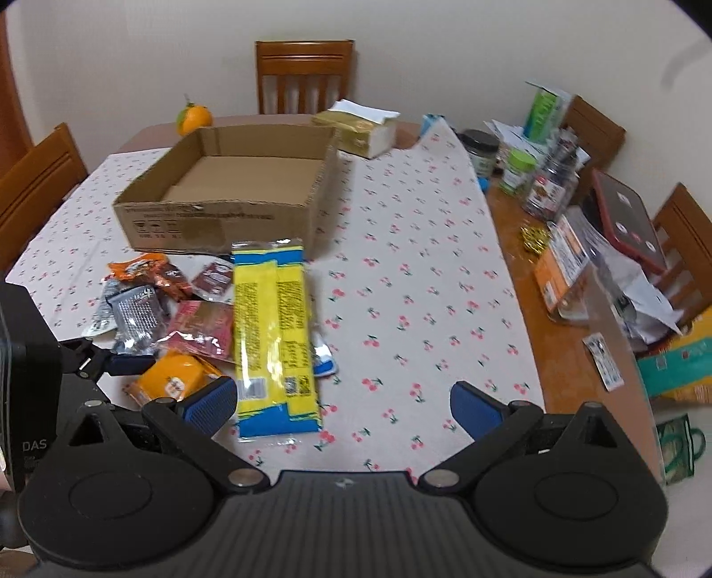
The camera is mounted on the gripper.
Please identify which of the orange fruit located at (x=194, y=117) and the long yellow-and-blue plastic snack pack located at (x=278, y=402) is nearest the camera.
long yellow-and-blue plastic snack pack

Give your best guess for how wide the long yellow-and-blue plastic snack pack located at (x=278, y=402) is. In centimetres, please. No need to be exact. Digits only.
6

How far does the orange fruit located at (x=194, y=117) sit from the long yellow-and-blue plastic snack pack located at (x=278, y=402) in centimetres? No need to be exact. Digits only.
61

